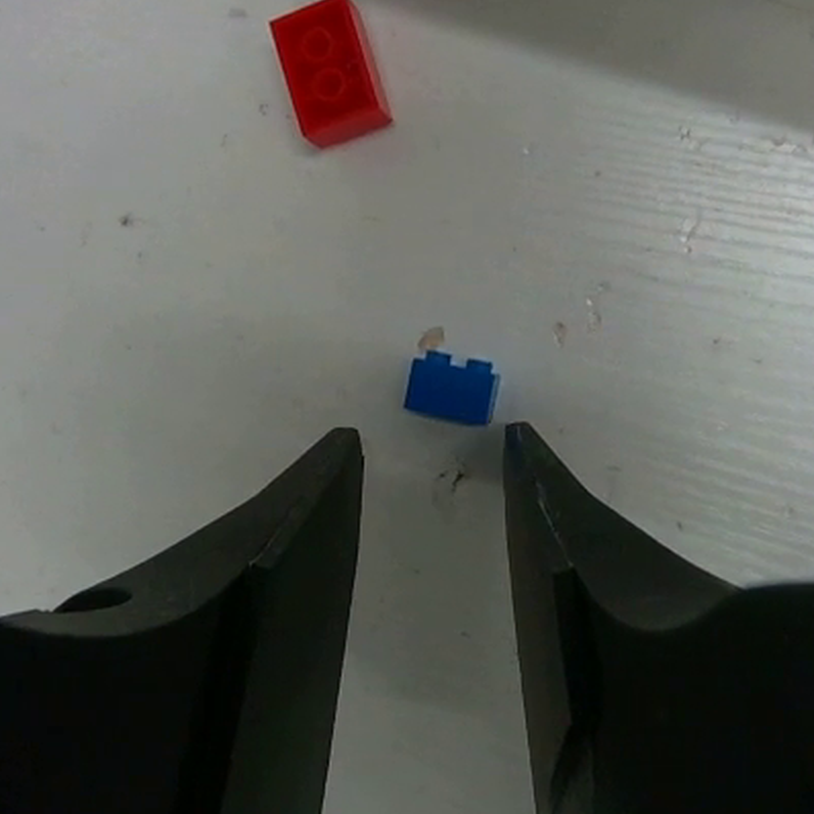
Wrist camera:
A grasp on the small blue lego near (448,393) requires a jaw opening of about 11 mm.
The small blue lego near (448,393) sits 149 mm from the camera.
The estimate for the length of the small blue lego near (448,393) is 16 mm.
